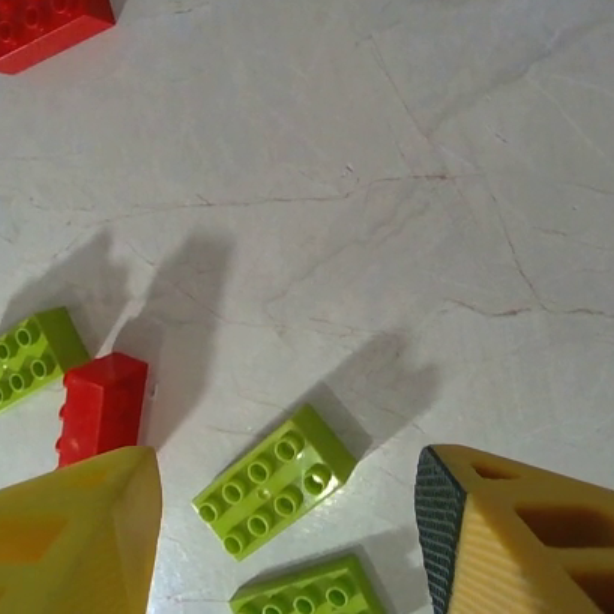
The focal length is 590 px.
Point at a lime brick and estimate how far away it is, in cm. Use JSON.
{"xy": [302, 463], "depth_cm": 22.6}
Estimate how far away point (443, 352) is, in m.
0.219
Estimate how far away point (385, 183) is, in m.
0.220
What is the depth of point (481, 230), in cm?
20.9
